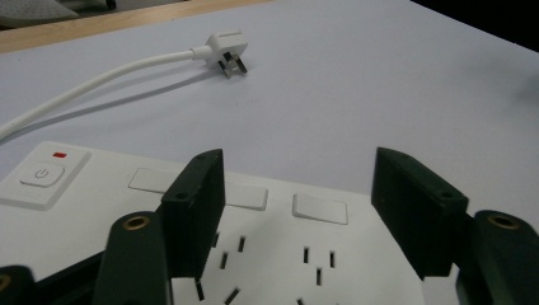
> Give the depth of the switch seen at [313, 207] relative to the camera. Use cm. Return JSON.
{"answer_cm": 14.8}
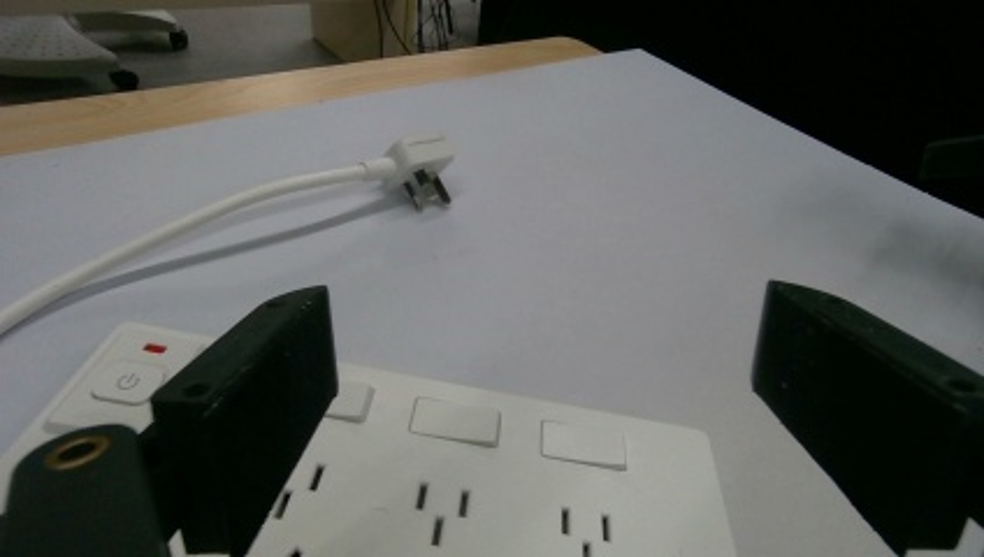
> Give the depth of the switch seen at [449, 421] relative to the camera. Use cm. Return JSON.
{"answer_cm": 16.8}
